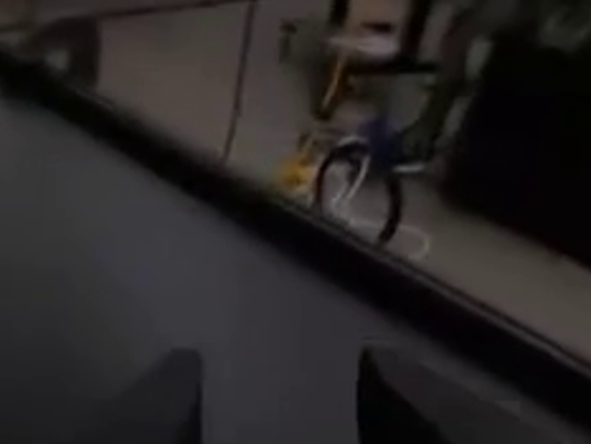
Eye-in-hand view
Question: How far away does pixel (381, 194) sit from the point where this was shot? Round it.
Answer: ~246 centimetres.

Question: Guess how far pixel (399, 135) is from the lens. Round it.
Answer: ~274 centimetres.

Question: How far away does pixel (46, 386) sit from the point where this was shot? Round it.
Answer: ~36 centimetres.

